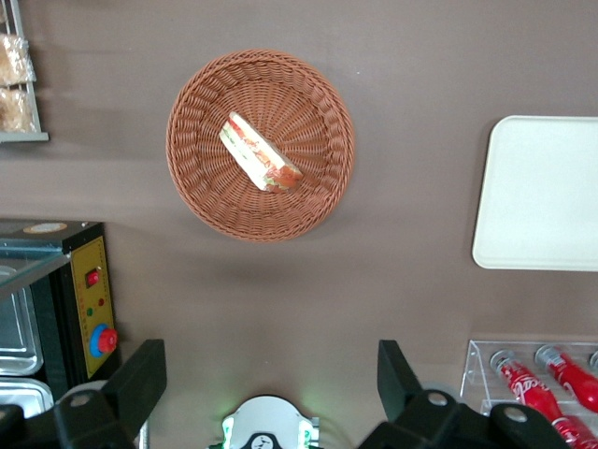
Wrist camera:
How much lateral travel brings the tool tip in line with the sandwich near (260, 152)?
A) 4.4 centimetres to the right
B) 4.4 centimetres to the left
B
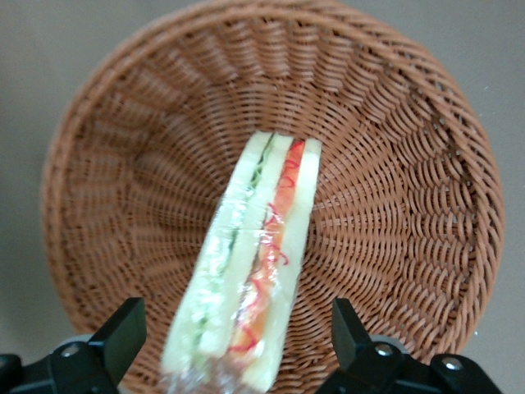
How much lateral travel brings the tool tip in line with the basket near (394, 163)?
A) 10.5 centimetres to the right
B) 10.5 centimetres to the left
A
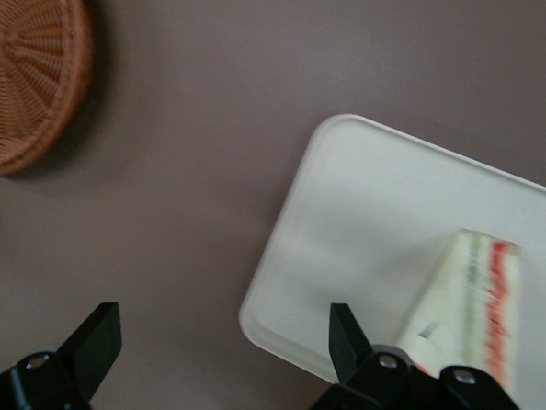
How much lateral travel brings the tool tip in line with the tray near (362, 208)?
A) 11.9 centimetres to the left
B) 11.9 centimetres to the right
B
